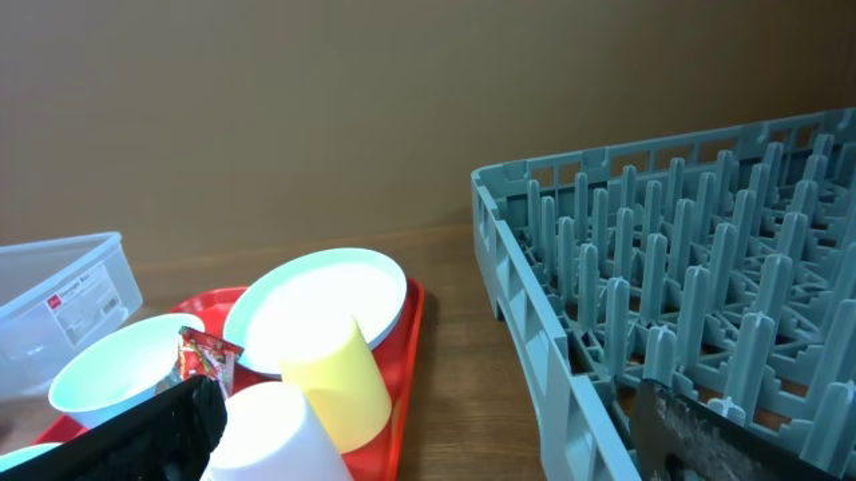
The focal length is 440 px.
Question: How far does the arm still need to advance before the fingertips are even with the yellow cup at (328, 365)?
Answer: 5.8 inches

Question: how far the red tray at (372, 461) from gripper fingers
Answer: 9.1 inches

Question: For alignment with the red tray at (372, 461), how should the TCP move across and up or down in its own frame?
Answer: left 1.4 inches and down 7.4 inches

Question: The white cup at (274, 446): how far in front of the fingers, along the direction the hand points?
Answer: 3.2 inches

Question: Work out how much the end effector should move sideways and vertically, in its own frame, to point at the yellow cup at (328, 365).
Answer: left 2.4 inches and down 4.6 inches

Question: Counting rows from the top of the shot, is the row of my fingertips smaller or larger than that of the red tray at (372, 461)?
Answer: smaller

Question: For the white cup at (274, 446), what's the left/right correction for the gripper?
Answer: left 2.9 inches

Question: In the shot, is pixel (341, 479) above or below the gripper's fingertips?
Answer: below

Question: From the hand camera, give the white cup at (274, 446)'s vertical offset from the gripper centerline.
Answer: down 4.4 inches

